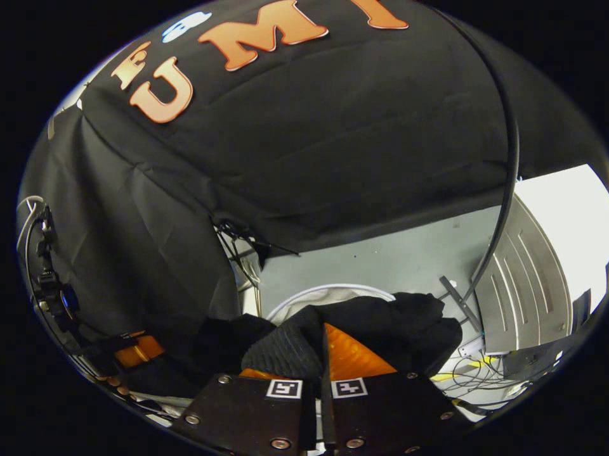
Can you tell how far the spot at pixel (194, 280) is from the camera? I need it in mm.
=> Approx. 925mm
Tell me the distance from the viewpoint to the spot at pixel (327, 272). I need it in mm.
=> Approx. 1115mm
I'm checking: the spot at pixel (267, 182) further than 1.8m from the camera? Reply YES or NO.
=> NO
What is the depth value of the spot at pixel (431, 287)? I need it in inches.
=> Approx. 31.4in
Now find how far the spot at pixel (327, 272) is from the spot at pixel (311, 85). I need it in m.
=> Approx. 1.031m
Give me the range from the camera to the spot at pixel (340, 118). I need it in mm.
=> Approx. 654mm
